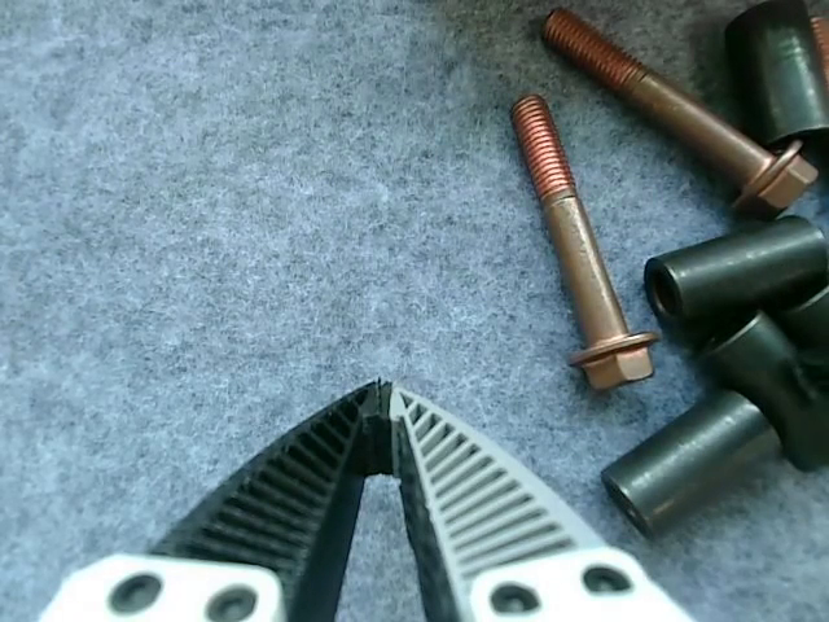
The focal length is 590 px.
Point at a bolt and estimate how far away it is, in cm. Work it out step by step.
Location: (582, 272)
Edge pixels: (519, 145), (627, 382)
Apparent span = √((627 − 519)² + (382 − 145)²) = 260 px
True span ≈ 6.0 cm
Distance = focal length × true span ÷ apparent span = 590 × 6.0 ÷ 260 = 13.6 cm
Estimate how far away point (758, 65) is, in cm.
13.1
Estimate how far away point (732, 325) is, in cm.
12.2
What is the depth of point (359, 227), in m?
0.139
